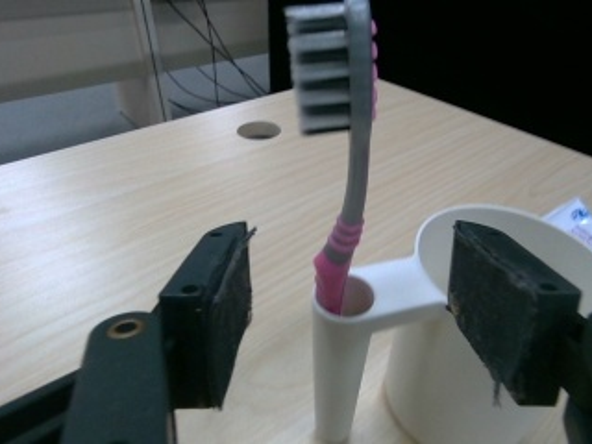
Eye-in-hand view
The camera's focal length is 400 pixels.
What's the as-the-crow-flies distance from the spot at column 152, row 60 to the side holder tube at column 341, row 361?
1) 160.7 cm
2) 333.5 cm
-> 1
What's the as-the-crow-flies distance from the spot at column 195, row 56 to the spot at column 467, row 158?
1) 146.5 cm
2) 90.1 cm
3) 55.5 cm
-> 1
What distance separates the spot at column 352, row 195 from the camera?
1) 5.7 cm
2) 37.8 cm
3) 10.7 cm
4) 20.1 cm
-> 3
